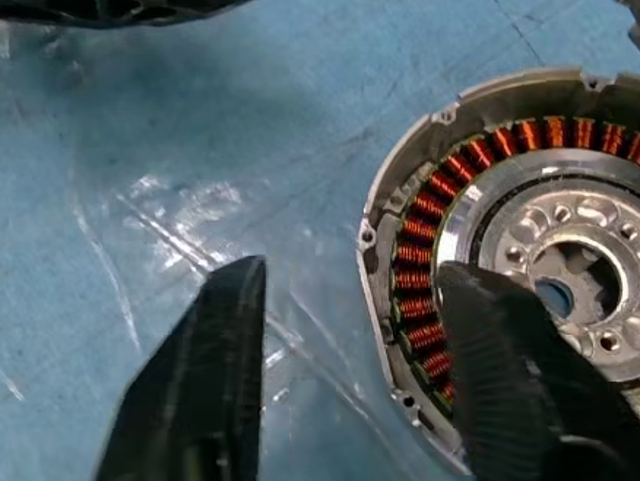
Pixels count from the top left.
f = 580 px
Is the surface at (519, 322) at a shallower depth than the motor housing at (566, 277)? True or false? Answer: true
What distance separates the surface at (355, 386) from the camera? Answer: 146 millimeters
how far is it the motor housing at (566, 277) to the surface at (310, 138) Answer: 80 millimeters
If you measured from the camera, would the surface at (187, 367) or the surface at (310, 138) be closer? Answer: the surface at (187, 367)
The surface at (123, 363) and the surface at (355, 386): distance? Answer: 61 millimeters
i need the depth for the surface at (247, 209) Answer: 164 millimeters
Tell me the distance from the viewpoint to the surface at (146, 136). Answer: 174 millimeters
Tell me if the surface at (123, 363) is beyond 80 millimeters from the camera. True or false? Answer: true
